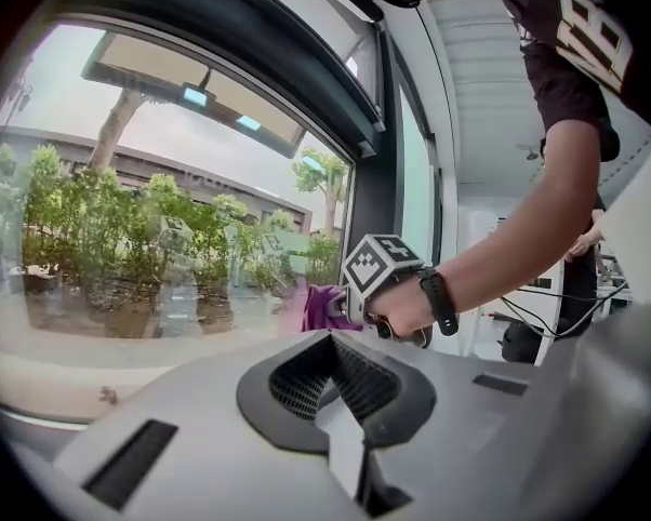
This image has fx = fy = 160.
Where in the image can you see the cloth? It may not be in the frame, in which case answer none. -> [321, 305]
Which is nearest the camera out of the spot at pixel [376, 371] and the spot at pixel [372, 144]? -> The spot at pixel [376, 371].
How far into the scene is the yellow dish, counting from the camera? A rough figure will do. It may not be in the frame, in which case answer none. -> none
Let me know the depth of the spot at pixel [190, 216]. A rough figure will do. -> 19cm.
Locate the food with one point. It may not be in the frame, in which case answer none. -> none
